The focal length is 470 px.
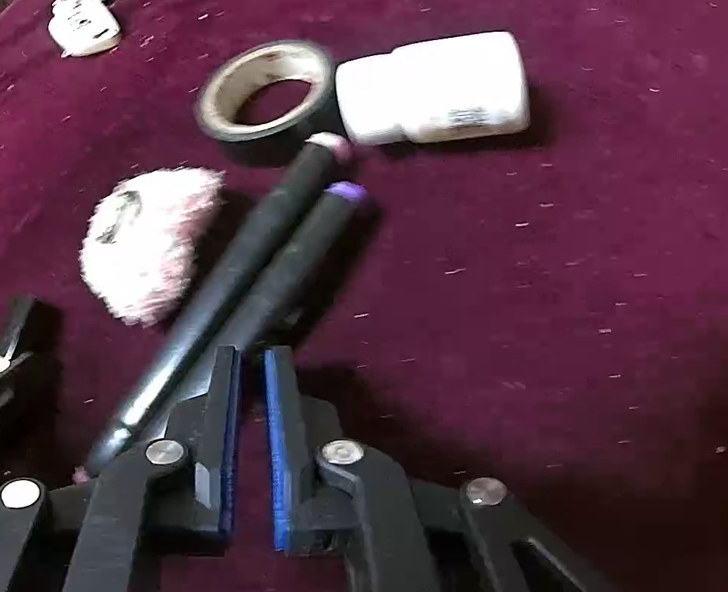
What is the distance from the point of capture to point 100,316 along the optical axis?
16.3 cm

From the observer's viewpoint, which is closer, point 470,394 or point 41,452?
point 470,394

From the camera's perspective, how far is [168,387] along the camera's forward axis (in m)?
0.13

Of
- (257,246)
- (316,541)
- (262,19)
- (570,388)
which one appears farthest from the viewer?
(262,19)

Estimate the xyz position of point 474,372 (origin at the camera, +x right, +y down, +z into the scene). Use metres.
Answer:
(0.031, 0.021, 0.125)

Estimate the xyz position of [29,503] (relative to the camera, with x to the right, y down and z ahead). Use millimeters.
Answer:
(-50, 36, 55)

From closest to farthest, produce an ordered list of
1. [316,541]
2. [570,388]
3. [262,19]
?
[316,541] < [570,388] < [262,19]

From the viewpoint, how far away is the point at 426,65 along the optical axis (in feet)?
0.43

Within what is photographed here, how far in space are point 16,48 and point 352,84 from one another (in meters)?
0.42

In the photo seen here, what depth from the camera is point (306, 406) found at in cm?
9.8

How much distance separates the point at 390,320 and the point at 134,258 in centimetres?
8.4

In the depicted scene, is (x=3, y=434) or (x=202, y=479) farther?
(x=3, y=434)

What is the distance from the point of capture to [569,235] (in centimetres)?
13.2

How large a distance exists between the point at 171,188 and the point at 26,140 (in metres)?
0.19

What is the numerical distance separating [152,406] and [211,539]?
7.8 cm

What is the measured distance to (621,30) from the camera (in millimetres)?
154

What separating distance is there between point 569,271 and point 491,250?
1.00 inches

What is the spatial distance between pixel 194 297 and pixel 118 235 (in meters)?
0.04

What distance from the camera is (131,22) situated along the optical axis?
25.7 centimetres

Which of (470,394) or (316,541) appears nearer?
(316,541)

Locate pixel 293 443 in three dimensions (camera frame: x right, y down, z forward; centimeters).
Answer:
(-1.2, 2.8, 8.4)

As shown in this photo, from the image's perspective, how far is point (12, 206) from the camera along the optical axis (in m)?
0.21

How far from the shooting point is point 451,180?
149 mm
